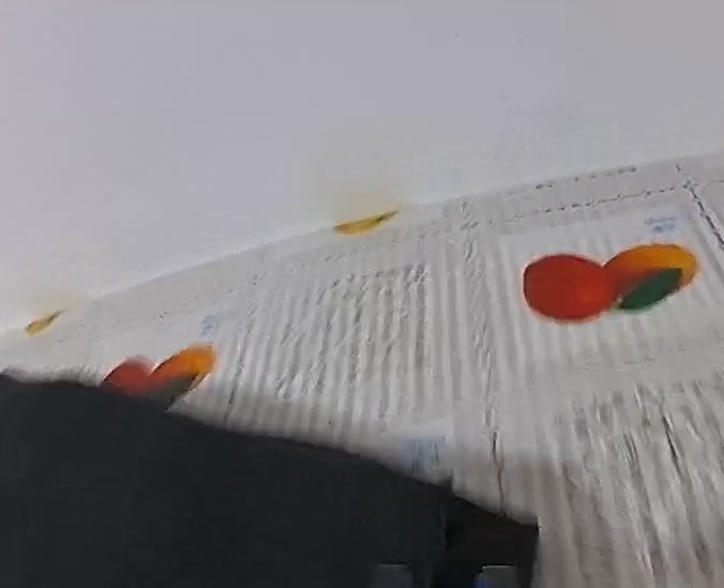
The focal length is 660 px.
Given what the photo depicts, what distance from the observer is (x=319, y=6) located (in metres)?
0.331

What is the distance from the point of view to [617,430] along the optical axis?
0.225 meters

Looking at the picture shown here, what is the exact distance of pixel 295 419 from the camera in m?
0.287

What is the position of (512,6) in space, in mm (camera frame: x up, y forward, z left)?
(154, 321, -73)

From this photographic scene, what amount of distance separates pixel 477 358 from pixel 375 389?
4.6cm

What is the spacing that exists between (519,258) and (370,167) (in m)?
0.111

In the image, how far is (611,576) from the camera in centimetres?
18.3

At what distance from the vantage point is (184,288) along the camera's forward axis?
0.417 m

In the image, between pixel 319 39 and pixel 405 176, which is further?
pixel 405 176

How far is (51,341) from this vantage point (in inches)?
17.09

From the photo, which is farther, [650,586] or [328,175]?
[328,175]

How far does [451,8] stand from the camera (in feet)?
1.067

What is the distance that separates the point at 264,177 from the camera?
39.5cm

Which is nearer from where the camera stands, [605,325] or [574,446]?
[574,446]

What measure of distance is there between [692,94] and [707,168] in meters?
0.044

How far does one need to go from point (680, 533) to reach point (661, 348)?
8.6 centimetres

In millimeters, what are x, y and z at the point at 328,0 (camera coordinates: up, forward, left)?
(157, 329, 21)

